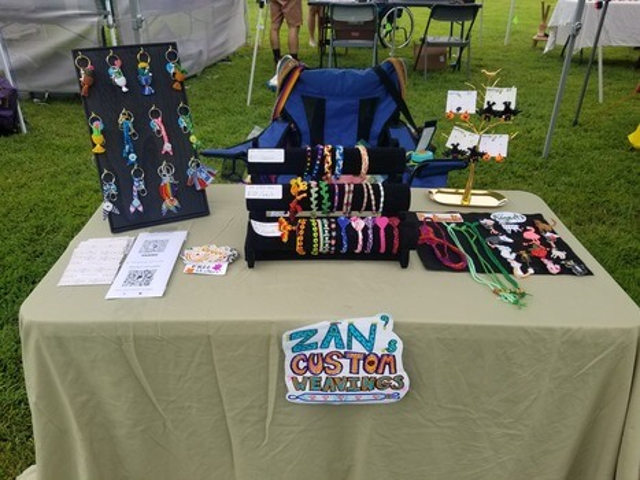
What's the distance between the white paper near <148, 265> and the green lanyard near <487, 265> in metres? Roughly is fine.
Answer:
0.8 m
Verify: width of the colorful keychain near <128, 136> > 0.077 m?
Answer:
no
What does the small tag near <206, 269> measure lengthwise in metres? Roughly is fine.
Answer:
0.1 m
Along the viewing direction, how far away is the beaded keychain near <167, 188> in metres? Roughly is fine.
Answer:
2.1 m
